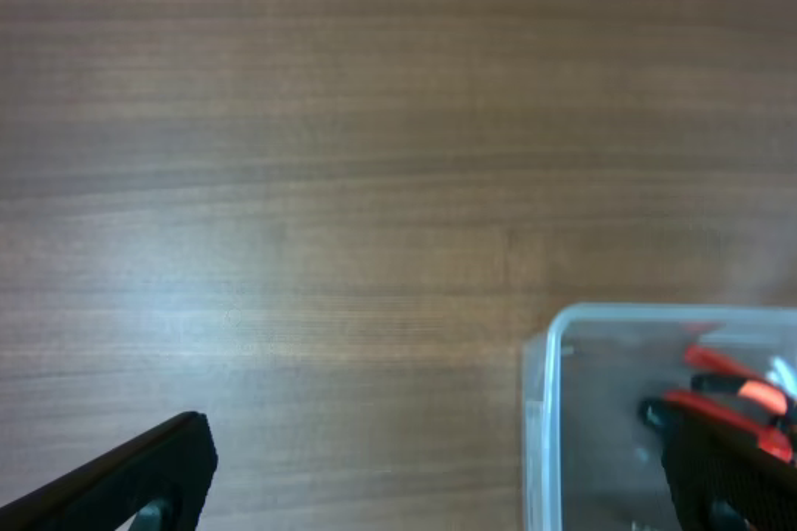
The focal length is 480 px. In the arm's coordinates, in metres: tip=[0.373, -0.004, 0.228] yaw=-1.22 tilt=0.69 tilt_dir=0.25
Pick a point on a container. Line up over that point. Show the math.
Container: at (605, 359)
Where the gripper would land: (411, 396)
Gap right in the image ≈ 0.139 m
Gap up in the image ≈ 0.027 m
Image right, in the arm's axes = (cos(yaw), sin(yaw)) = (cos(-1.22), sin(-1.22)) = (0.344, -0.939)
Image up, in the arm's axes = (-sin(yaw), cos(yaw)) = (0.939, 0.344)
Move = gap right × image right + gap up × image up = 0.139 × (0.344, -0.939) + 0.027 × (0.939, 0.344) = (0.073, -0.121) m
Target = tip + move = (0.373, -0.004) + (0.073, -0.121) = (0.446, -0.125) m
Distance to move = √(0.073² + (-0.121)²) = 0.141 m
Lined up before moving (within 0.02 m)? 0.141 ≥ 0.02, so no
